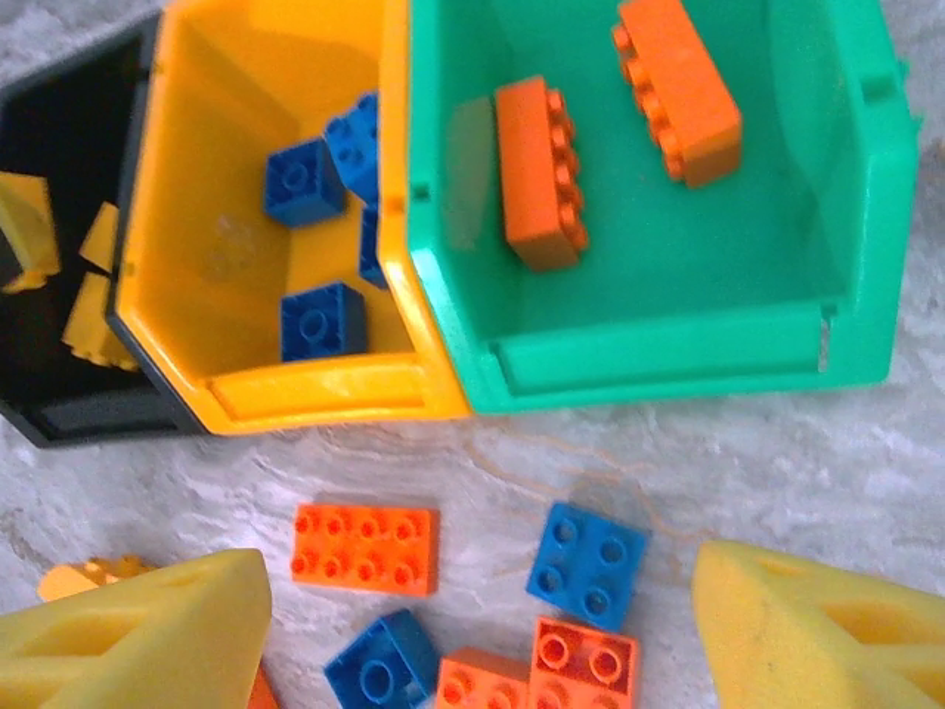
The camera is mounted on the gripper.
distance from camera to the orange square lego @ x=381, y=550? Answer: 0.223 meters
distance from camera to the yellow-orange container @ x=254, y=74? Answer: 0.268 meters
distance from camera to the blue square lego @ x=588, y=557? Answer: 0.183 meters
